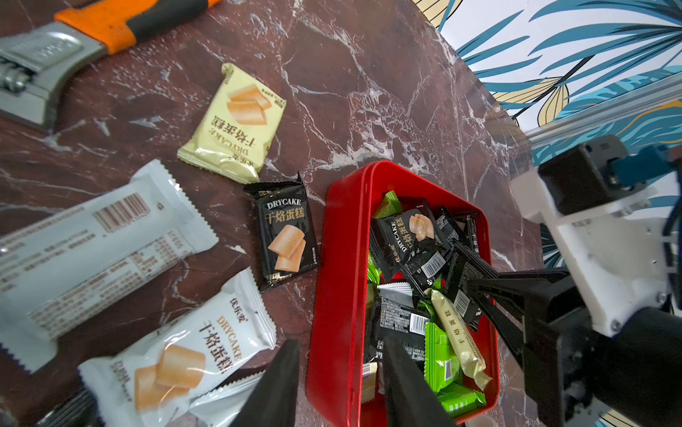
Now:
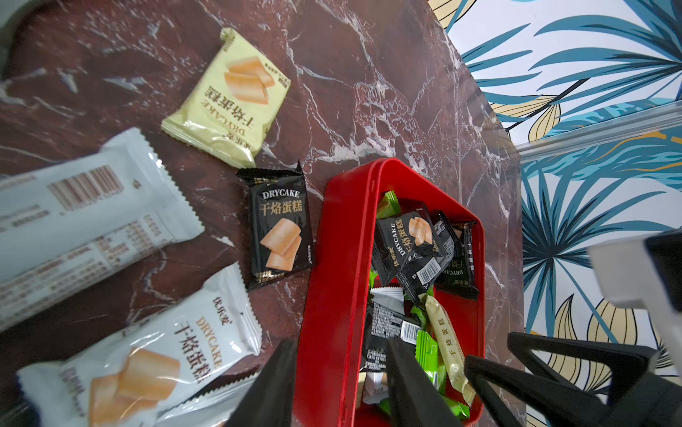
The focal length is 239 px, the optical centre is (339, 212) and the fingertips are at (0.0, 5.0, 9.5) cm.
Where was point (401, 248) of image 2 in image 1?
[402, 244]
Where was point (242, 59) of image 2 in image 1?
[242, 88]
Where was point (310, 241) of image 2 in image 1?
[315, 244]
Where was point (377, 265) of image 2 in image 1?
[379, 262]
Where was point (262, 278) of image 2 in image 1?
[272, 280]
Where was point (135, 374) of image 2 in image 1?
[169, 366]
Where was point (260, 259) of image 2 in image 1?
[269, 263]
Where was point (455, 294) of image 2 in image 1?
[463, 286]
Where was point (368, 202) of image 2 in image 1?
[363, 204]
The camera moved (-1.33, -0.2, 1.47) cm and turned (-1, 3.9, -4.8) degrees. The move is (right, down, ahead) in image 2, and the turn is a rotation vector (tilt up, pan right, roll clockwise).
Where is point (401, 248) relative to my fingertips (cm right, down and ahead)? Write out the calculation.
Match in image 1: (402, 244)
Lens distortion: small
With the camera's turn undone = (402, 244) rotated by (1, -3.9, 4.8) degrees = (382, 244)
Parallax in x = 382 - 401 = -19 px
Pixels from centre = 382 - 339 = 43 px
Depth = (focal length · move right - pixels from centre · move ahead) / parallax = (239 · (-1.33) - 43 · 1.47) / (-19) = (-317.87 - 63.21) / (-19) = -381.08 / (-19) = 20.1 cm
Right of the camera ≈ 5.2 cm
Down from the camera ≈ 2.8 cm
From the fingertips = (right, down, depth) - fingertips = (5.2, 2.8, 20.1) - (0.0, 5.0, 9.5) = (5.2, -2.2, 10.6) cm
If I closed now, would that point be between the fingertips? no
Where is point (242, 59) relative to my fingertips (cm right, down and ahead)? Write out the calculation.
Match in image 1: (242, 88)
Lens distortion: small, but non-square pixels can throw off triangulation
Depth by eye ≈ 15.3 cm
Right of the camera ≈ -6.2 cm
Down from the camera ≈ -9.1 cm
From the fingertips = (right, down, depth) - fingertips = (-6.2, -9.1, 15.3) - (0.0, 5.0, 9.5) = (-6.2, -14.1, 5.8) cm
If I closed now, would that point be between the fingertips? no
